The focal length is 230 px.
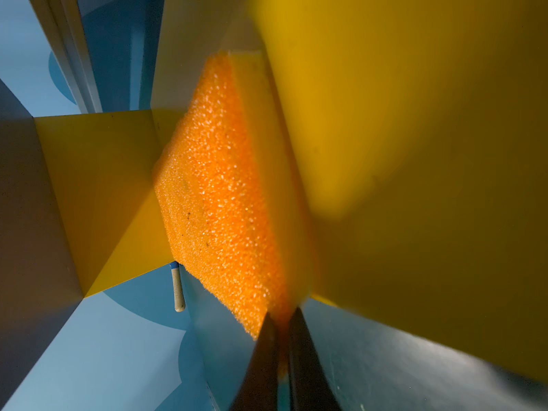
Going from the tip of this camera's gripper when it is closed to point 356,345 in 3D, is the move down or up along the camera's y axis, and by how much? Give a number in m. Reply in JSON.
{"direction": "down", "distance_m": 0.018}

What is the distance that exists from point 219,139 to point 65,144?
29.0 centimetres

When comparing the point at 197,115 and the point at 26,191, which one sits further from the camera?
the point at 26,191

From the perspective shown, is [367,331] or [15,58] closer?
[367,331]

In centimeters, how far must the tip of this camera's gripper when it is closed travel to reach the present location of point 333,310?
3.5

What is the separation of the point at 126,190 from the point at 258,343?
0.29 m

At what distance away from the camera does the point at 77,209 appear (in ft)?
0.90

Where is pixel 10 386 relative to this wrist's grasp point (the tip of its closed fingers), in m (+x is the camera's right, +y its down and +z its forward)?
(-0.123, 0.034, 0.018)

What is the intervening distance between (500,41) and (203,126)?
0.309 feet

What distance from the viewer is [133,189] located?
0.984 feet

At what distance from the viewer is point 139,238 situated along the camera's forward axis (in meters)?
0.30

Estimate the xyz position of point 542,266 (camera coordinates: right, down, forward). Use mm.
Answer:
(50, 11, 43)

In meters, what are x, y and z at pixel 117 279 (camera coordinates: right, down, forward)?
(-0.190, 0.083, 0.292)

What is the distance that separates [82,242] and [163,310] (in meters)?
0.47

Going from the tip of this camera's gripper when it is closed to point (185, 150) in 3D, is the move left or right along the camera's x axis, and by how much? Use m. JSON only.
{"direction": "left", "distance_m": 0.055}

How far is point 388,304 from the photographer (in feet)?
0.25

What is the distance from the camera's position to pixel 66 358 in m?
0.58

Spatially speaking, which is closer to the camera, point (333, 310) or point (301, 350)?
point (301, 350)

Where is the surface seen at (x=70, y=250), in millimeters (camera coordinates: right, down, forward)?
(-229, 47, 270)

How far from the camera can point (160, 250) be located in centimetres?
31.5

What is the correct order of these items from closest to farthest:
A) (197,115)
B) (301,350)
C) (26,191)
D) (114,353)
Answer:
(301,350) < (197,115) < (26,191) < (114,353)

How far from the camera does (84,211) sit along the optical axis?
27.7cm

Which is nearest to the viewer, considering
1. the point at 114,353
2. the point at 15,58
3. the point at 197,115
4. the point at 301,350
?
the point at 301,350

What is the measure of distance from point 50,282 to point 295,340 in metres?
0.22

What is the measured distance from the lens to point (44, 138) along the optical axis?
263mm

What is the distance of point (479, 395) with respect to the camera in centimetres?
7.1

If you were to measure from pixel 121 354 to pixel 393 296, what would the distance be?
77.6cm
